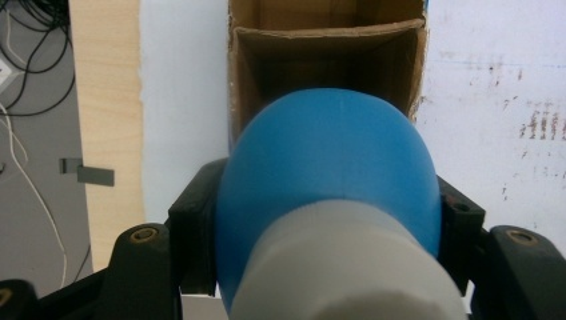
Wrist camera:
- How much distance separates the camera from the spot at (254, 108) in cm? Leave out the unit.
= 23.1
- Need to know the nearer one: the plastic bottle at pixel (334, 194) or the spot at (135, 63).
= plastic bottle at pixel (334, 194)
- Please compare the spot at (124, 15) and the spot at (62, 200) and say which is nearer to the camera.
= spot at (124, 15)
- If I'm looking through this camera, how far away is the spot at (224, 72) in cm? Leave out the unit.
= 31.5
- Between the spot at (254, 108) and the plastic bottle at pixel (334, 194), how far is it in cm? Leave out the unit.
= 17.6
